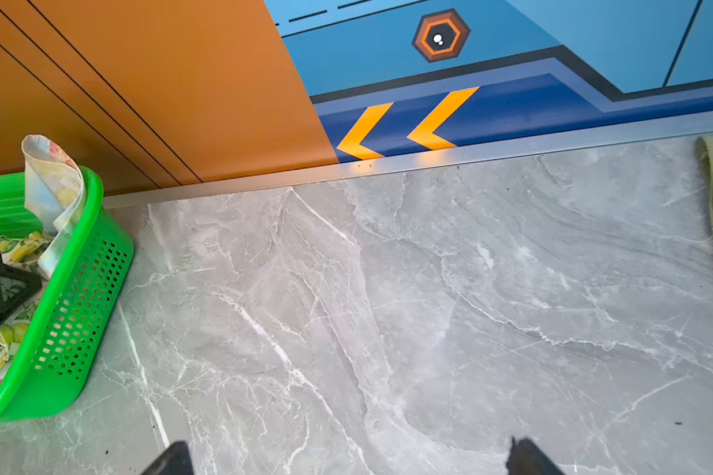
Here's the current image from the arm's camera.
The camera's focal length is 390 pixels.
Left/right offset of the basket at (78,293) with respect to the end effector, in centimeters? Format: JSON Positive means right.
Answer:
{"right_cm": -27.7}
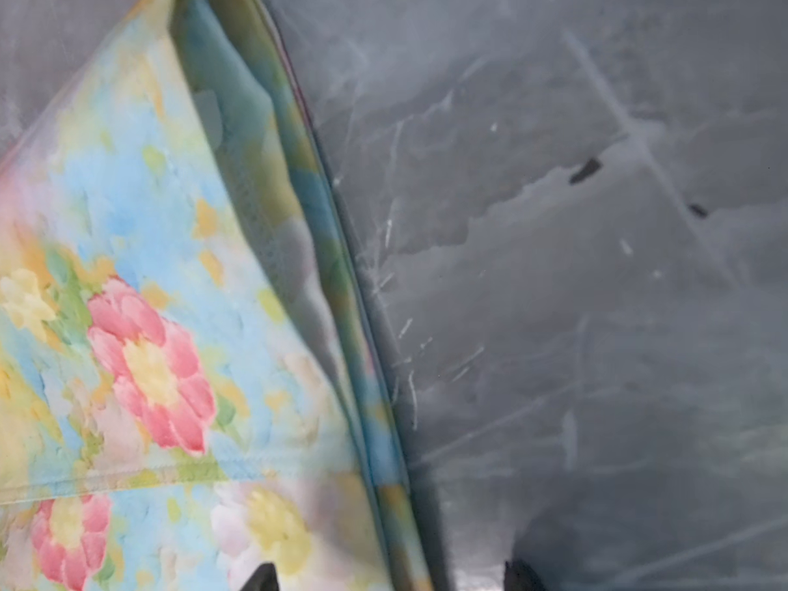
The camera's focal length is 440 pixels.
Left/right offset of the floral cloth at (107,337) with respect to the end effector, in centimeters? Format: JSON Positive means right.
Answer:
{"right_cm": -8.8}
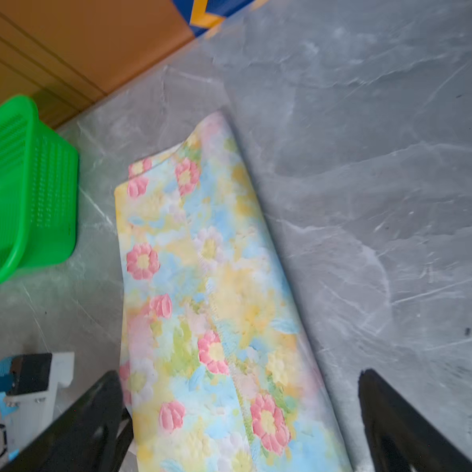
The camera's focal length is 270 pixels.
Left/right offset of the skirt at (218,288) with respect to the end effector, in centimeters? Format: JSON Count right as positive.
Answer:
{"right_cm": -2.6}
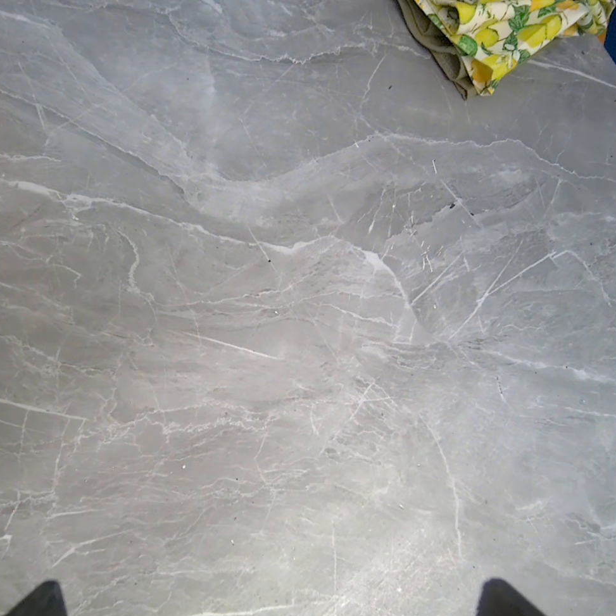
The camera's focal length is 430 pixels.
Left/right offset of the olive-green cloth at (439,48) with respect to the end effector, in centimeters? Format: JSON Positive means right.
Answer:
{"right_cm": 14.1}
